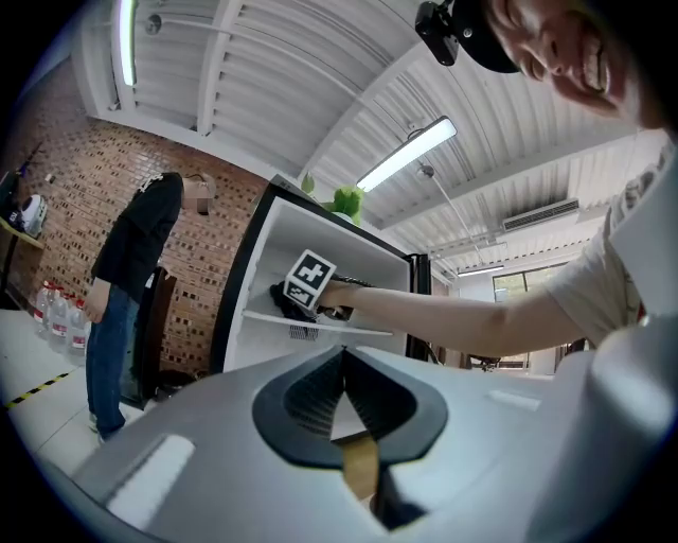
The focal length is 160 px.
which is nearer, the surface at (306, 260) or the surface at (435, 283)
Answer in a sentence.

The surface at (306, 260) is closest.

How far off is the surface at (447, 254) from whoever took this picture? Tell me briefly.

Maybe 10.6 ft.

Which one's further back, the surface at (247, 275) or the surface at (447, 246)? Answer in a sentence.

The surface at (447, 246) sits farther back.

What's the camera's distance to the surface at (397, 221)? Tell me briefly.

About 8.7 ft.

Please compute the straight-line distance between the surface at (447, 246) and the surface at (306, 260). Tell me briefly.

About 12.6 ft, straight-line.

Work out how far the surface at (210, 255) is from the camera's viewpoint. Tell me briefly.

4.3 ft or so.

